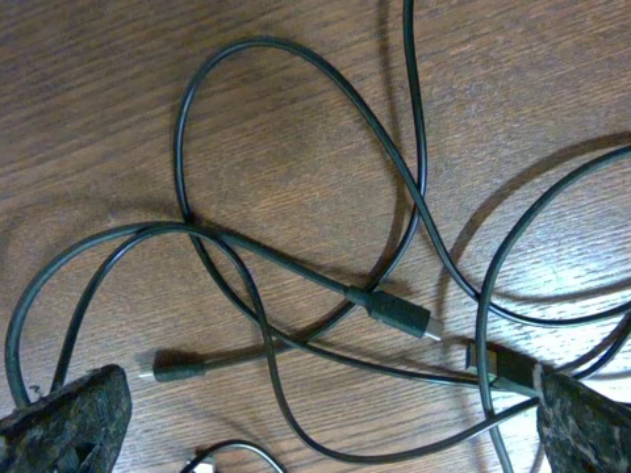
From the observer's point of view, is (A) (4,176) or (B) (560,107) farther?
(A) (4,176)

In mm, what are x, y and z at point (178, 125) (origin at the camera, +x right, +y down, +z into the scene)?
(-53, -43, 166)

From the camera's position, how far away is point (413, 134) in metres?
0.16

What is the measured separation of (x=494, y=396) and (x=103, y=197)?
0.19m

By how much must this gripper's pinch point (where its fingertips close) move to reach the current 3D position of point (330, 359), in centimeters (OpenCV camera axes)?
(0.2, 2.0, 9.4)

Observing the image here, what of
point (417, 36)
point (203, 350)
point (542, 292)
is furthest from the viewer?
point (203, 350)

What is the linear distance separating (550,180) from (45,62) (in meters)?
0.20

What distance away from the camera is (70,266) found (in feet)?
0.63

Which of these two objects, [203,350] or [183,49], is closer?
[183,49]

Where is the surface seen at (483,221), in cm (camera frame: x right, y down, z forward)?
(6.8, -0.6, 17.0)

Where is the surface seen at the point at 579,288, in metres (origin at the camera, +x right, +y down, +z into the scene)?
(0.112, 0.022, 0.174)

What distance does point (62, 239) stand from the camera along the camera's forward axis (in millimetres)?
188

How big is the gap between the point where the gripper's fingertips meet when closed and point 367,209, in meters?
0.09

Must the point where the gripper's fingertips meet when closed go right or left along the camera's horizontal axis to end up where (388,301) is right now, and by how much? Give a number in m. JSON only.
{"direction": "right", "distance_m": 0.025}

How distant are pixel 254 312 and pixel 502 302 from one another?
10.7 cm

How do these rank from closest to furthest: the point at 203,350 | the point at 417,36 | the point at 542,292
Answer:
the point at 417,36, the point at 542,292, the point at 203,350

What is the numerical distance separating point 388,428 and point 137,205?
0.15 metres

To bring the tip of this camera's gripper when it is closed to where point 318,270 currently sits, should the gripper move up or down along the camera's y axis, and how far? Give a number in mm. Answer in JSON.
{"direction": "up", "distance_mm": 20}

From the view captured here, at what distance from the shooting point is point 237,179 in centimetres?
17.4

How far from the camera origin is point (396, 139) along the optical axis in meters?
0.17

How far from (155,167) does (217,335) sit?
0.08m

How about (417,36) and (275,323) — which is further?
(275,323)

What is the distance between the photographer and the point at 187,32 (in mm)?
161

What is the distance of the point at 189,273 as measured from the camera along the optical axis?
0.19 m

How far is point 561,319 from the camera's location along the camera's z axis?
17.8cm

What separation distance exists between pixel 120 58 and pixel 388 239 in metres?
0.13

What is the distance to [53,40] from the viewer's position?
0.17 metres
